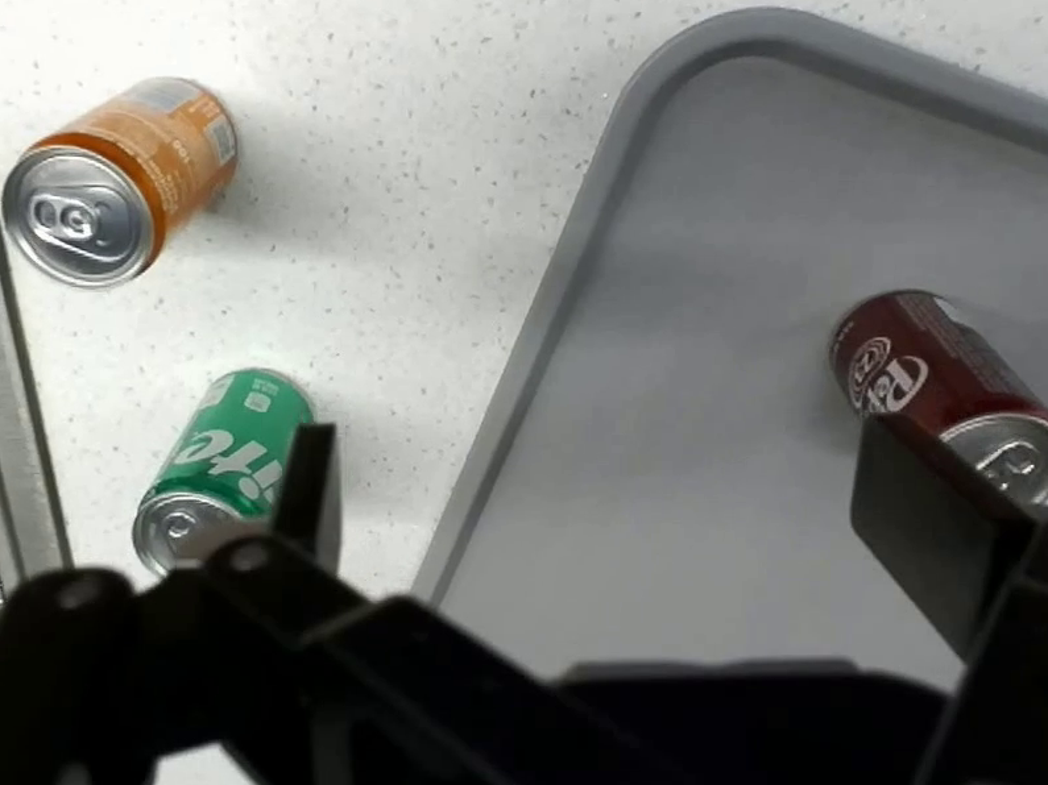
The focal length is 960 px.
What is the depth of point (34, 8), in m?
0.41
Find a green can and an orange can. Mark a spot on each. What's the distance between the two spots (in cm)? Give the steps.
Green can: at (224, 469), depth ≈ 39.9 cm
Orange can: at (119, 177), depth ≈ 32.8 cm
Offset in the image plane ≈ 11.1 cm
Depth offset = 39.9 - 32.8 = 7.1 cm
Distance = sqrt(offset in the image plane^2 + depth offset^2) = sqrt(11.1^2 + 7.1^2) = 13.2 cm
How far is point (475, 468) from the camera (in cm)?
47.5
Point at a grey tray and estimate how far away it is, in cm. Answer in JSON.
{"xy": [821, 170], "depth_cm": 39.6}
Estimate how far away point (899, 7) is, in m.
0.37
